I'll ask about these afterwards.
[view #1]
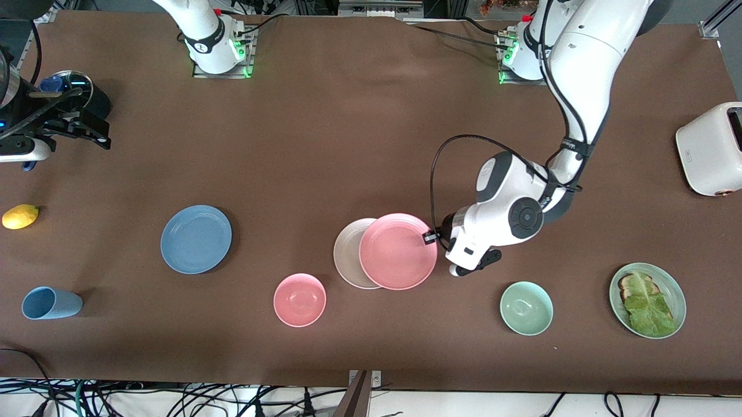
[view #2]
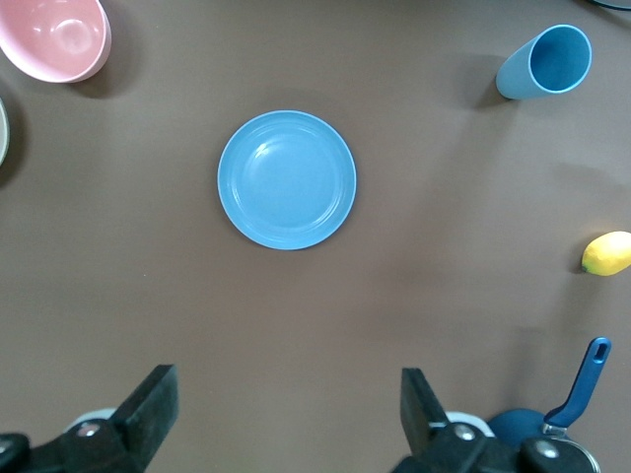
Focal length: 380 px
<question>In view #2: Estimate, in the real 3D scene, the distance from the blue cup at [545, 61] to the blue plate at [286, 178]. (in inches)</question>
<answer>15.5 in</answer>
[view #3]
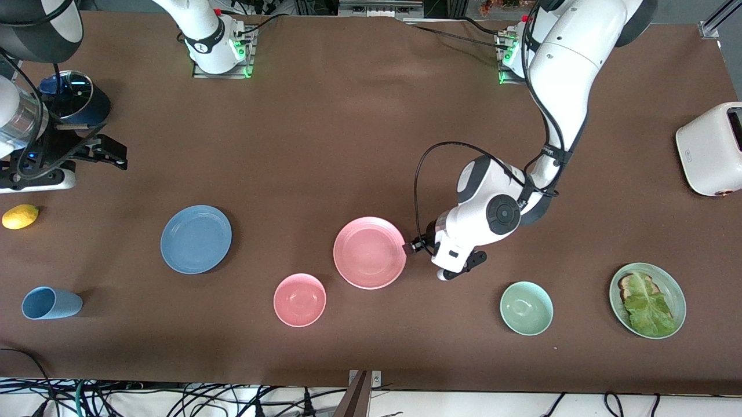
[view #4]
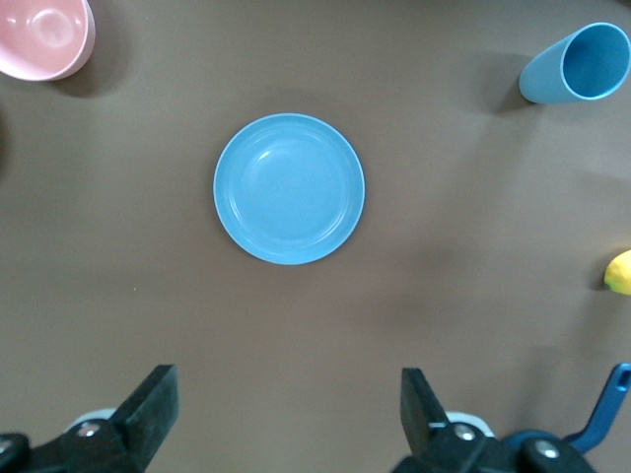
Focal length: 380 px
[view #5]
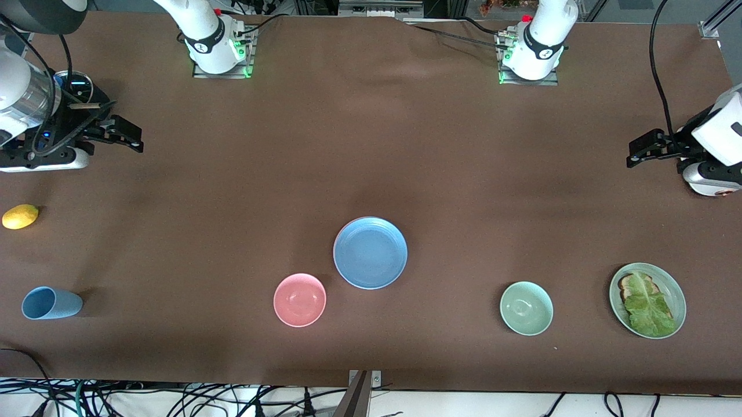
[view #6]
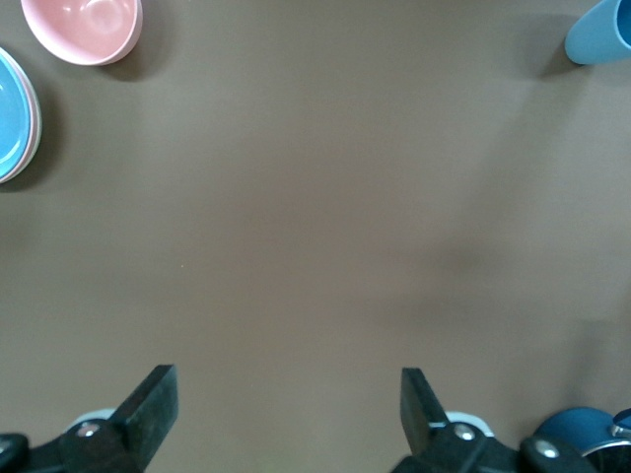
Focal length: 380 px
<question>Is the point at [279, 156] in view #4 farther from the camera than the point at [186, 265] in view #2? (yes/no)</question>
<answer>no</answer>
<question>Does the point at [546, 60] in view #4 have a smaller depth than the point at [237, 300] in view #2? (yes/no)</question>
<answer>yes</answer>
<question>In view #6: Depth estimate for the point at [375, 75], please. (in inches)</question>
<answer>19.9 in</answer>
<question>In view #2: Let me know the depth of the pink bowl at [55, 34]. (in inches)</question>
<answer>20.3 in</answer>
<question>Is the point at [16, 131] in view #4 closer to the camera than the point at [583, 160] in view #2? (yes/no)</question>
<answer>yes</answer>
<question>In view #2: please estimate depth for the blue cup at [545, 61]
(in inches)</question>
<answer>20.5 in</answer>
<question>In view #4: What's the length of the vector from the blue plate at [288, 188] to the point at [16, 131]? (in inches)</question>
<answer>14.4 in</answer>
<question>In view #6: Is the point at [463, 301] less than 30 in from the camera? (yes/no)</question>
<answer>yes</answer>
